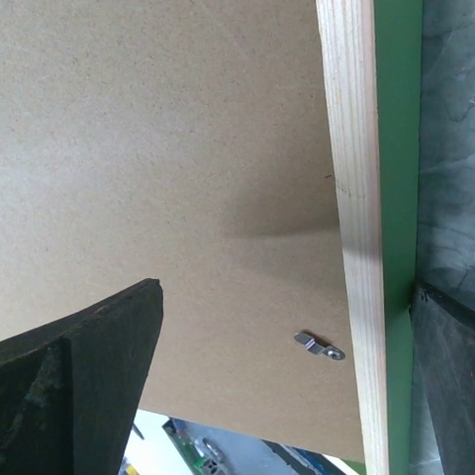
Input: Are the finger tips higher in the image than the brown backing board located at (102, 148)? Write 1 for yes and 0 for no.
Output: 0.
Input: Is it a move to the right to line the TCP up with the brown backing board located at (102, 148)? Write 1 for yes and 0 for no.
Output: 0
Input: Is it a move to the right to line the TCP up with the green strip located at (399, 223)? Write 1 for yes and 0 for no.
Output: 1
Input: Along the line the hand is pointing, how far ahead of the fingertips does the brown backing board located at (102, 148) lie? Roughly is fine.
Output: 4 cm ahead.
